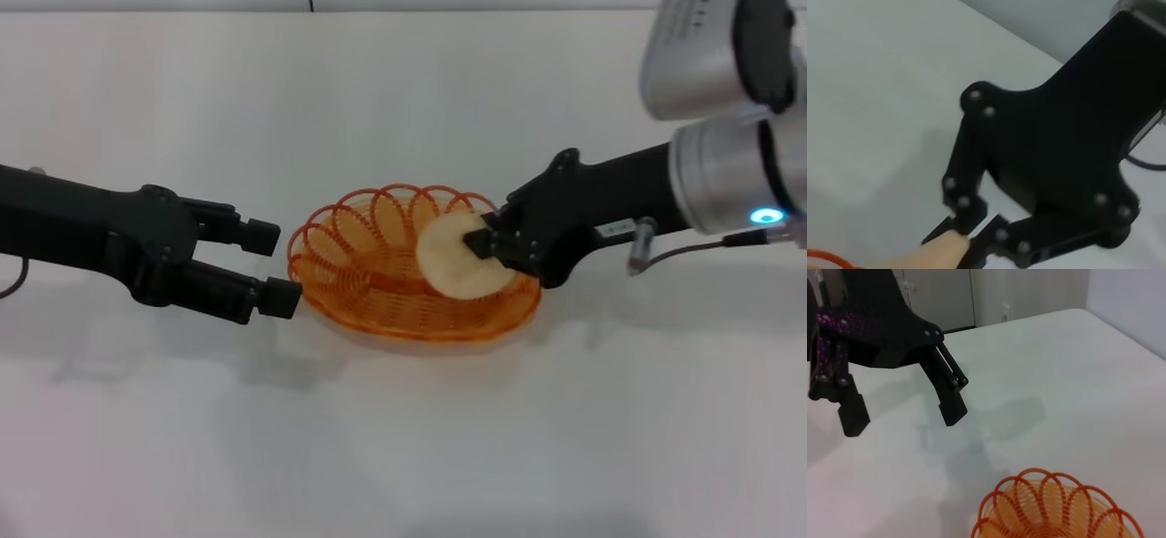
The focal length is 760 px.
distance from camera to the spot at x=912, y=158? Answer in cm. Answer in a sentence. The z-distance from the camera to the spot at x=912, y=158 is 57 cm.
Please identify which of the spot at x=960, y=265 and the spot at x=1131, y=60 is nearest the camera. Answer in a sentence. Of the spot at x=960, y=265 and the spot at x=1131, y=60, nearest the camera position is the spot at x=960, y=265.
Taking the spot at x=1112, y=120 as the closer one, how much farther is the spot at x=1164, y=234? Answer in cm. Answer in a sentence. Behind the spot at x=1112, y=120, at a greater camera distance, sits the spot at x=1164, y=234, by 34 cm.
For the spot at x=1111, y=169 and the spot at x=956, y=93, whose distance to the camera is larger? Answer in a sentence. Out of the spot at x=1111, y=169 and the spot at x=956, y=93, the one further from the camera is the spot at x=956, y=93.
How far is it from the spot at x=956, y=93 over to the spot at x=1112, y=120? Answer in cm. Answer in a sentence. The 3D distance between the spot at x=956, y=93 and the spot at x=1112, y=120 comes to 37 cm.
